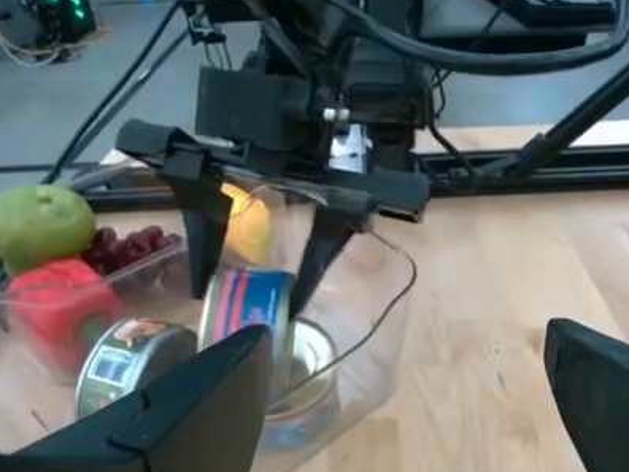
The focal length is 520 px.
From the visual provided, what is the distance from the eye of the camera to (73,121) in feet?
9.896

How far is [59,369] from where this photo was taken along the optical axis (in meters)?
0.405

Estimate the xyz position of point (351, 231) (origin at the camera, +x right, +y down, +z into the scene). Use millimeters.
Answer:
(22, -3, 294)

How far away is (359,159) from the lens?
59.8cm

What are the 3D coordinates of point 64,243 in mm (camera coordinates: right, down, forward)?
(-203, 7, 436)

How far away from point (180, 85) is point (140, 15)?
1.933 m

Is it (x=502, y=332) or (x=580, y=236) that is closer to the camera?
(x=502, y=332)

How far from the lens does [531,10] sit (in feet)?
2.747

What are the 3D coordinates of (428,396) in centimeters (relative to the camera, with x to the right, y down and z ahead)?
(8.2, 11.6, 36.2)

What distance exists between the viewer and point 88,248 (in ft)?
1.515

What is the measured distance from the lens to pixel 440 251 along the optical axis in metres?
0.496

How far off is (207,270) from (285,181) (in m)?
0.073

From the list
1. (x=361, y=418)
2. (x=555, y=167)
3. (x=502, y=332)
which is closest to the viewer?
(x=361, y=418)

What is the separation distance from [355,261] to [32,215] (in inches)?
10.84

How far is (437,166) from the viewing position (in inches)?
23.33

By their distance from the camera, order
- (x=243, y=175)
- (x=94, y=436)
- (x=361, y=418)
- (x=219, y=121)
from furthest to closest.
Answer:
(x=361, y=418) > (x=243, y=175) > (x=219, y=121) > (x=94, y=436)

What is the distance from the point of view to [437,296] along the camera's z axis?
1.464 ft

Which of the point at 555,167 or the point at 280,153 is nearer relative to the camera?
the point at 280,153

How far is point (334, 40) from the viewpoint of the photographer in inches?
11.25

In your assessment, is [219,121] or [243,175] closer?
[219,121]

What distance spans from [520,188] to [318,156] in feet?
1.162

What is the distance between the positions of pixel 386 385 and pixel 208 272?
6.25 inches

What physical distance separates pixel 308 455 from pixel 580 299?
0.264m
